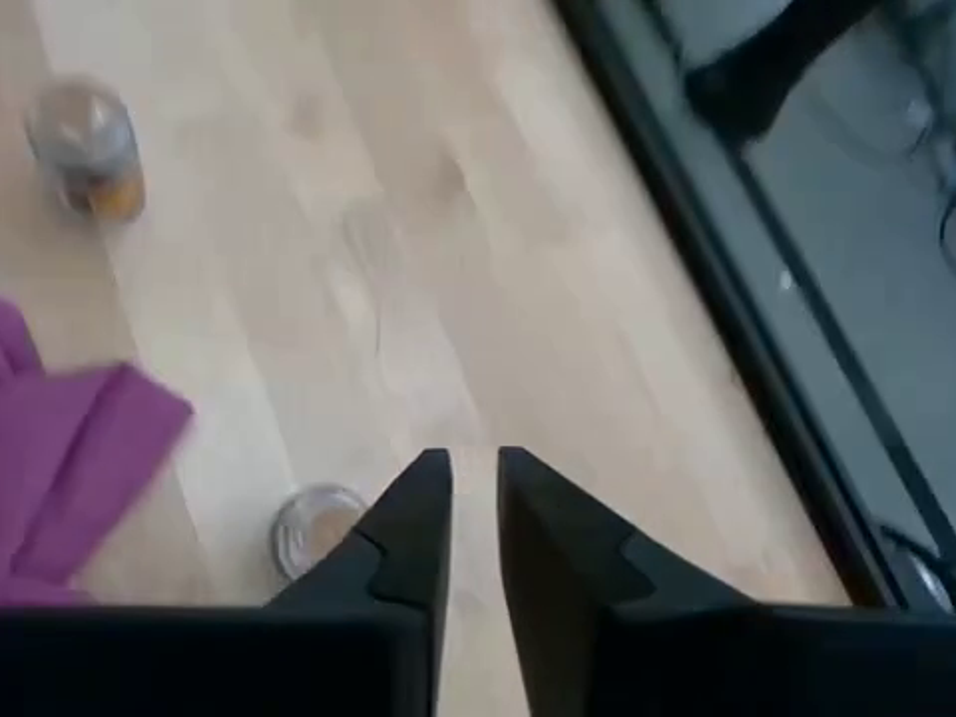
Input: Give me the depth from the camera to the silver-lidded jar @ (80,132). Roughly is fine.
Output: 25 cm
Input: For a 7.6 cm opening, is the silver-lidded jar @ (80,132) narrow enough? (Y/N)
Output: Y
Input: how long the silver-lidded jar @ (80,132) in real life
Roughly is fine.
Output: 6 cm
